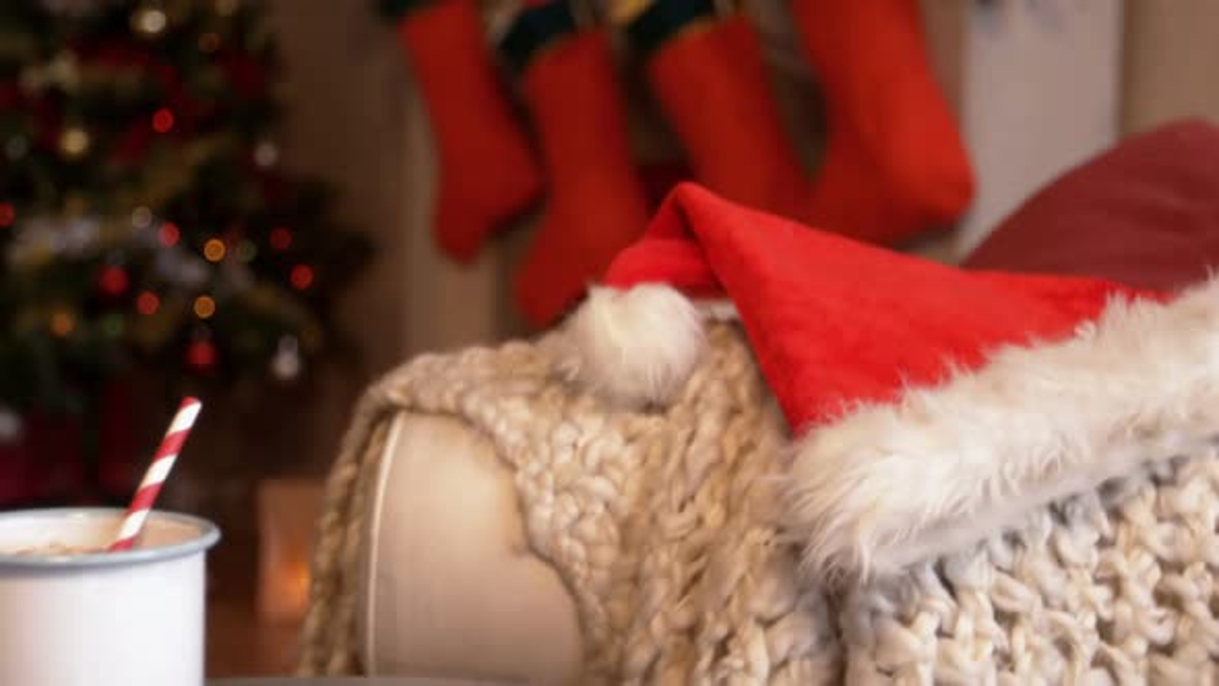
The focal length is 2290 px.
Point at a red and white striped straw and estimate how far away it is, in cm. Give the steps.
Position in the image: (155, 476)
Endpoints: (116, 550), (195, 399)
Size in the image = √((195 - 116)² + (550 - 399)²) = 170 px
Actual size ≈ 5.8 cm
Distance from the camera = focal length × actual size / size in the image = 2290 × 5.8 / 170 = 78.1 cm
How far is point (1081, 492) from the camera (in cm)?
84.1
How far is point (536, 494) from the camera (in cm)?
90.2
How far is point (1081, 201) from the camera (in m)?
1.14
